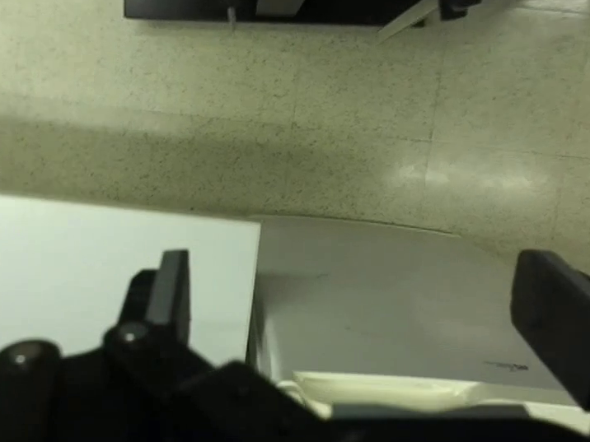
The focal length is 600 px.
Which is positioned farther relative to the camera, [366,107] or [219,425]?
[366,107]

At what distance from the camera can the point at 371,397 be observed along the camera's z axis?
570mm

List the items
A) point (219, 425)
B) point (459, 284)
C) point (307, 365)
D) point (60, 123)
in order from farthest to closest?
1. point (60, 123)
2. point (459, 284)
3. point (307, 365)
4. point (219, 425)

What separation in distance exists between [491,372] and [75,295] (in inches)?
18.00

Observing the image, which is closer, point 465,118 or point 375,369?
point 375,369

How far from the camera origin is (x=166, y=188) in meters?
1.529

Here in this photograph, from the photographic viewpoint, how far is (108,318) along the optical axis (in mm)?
693

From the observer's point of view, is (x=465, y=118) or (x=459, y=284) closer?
(x=459, y=284)

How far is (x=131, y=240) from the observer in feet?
2.238

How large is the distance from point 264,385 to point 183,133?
4.798ft

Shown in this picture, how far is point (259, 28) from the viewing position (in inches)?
58.30

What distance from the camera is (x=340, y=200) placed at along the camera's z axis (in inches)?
61.30

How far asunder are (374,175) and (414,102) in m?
0.206

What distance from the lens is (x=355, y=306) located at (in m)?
0.792

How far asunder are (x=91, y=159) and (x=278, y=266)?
0.768 metres

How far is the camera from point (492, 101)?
1538 mm

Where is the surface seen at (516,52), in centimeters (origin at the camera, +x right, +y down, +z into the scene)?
(53.6, -41.3, 152.2)

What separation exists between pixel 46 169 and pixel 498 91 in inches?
45.40

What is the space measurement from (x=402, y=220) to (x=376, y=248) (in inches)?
15.42

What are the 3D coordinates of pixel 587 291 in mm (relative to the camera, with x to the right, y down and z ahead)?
(64, 16, 141)

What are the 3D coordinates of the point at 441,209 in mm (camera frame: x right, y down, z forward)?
(368, -30, 1572)

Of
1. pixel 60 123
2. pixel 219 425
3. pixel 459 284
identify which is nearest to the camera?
pixel 219 425

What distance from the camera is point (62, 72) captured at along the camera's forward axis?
4.812 ft
